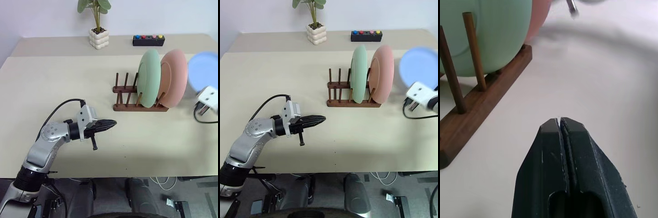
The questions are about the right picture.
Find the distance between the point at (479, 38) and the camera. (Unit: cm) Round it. 20 centimetres
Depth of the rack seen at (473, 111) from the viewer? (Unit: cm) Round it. 20 centimetres
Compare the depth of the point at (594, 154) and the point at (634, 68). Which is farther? the point at (634, 68)
